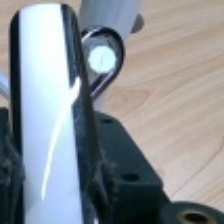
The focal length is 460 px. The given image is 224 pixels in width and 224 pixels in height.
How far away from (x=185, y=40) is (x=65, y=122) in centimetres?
35.8

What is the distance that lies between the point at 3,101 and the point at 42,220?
10.13 inches

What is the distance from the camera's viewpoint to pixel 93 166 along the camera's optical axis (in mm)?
88

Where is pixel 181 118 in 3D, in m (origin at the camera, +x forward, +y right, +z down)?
(0.362, 0.049, 0.005)

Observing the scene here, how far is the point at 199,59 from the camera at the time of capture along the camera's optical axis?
0.42m

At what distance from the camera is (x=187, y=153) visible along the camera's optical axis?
0.34 metres

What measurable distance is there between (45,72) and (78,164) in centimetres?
2.3

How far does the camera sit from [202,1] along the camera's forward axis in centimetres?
49.3

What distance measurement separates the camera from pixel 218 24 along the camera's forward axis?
0.47 meters

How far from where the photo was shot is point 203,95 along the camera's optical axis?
386 mm

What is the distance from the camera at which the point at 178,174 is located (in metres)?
0.32

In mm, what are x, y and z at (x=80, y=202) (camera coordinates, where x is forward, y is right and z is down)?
(83, -6, 16)

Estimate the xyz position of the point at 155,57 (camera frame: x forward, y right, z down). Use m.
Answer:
(0.408, 0.035, -0.046)

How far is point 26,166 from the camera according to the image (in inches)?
3.36

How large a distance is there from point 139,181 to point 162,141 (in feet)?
0.85

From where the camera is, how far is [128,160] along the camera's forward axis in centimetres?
8.9
